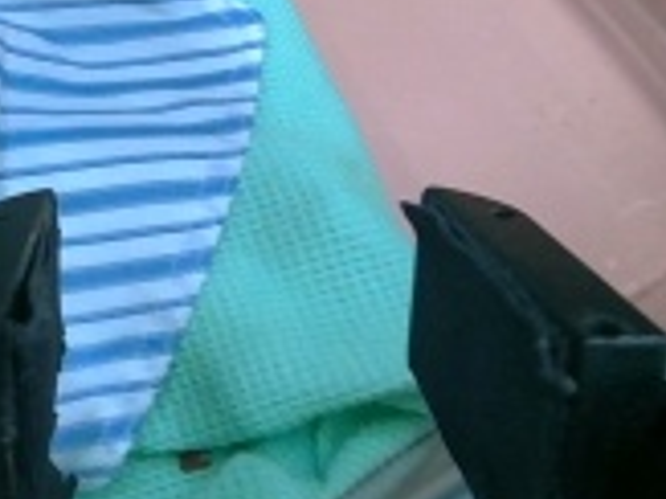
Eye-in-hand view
what is distance of the spot at pixel (602, 59) to the camera
A) 102 mm B) 165 mm C) 265 mm
Answer: C
How far back from the lens is the spot at pixel (283, 231)?
A) 190 mm B) 547 mm C) 323 mm D) 112 mm
Answer: A
How far is the spot at pixel (259, 460) from me, looking through this camera?
A) 162 mm B) 106 mm
Answer: A
How far does the spot at pixel (582, 321) lie from the point of view of this shot?
A) 40 mm B) 76 mm
Answer: B
Nearer to camera: the spot at pixel (83, 165), or the spot at pixel (10, 288)?
A) the spot at pixel (10, 288) B) the spot at pixel (83, 165)
Answer: A
Estimate the distance from the camera to the spot at pixel (631, 386).
A) 19 mm B) 9 mm C) 37 mm D) 75 mm
Answer: D
